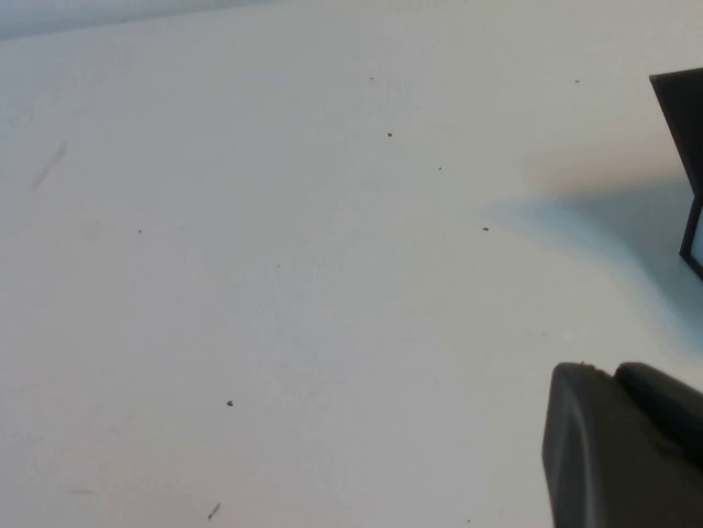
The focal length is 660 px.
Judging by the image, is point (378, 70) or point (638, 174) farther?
point (378, 70)

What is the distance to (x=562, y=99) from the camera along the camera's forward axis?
0.480 metres

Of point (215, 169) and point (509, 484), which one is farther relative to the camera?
point (215, 169)

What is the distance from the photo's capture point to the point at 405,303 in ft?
1.163

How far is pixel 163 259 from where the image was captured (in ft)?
1.361

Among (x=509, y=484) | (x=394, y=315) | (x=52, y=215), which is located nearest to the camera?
(x=509, y=484)

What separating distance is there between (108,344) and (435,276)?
184 mm

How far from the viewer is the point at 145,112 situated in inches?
22.22

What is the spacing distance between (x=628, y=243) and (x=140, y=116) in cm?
40.1

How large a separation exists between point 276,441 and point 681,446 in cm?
23.7

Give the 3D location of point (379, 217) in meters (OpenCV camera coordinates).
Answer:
(0.020, -0.035, 0.413)

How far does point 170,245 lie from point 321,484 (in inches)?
8.03

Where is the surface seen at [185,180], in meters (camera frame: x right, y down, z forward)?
(-0.116, -0.066, 0.477)

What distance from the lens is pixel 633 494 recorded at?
0.073 metres

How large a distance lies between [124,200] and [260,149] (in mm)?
104

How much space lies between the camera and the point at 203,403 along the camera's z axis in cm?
32.6

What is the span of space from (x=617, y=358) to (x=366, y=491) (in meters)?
0.131

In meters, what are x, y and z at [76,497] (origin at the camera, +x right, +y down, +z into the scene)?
(-0.120, 0.100, 0.298)

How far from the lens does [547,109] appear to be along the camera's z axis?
47.4 cm

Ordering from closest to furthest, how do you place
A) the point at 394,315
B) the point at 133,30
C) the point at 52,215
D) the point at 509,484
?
the point at 509,484 → the point at 394,315 → the point at 52,215 → the point at 133,30

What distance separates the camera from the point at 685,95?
12.44 inches

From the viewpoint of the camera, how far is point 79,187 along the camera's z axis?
49.2 centimetres
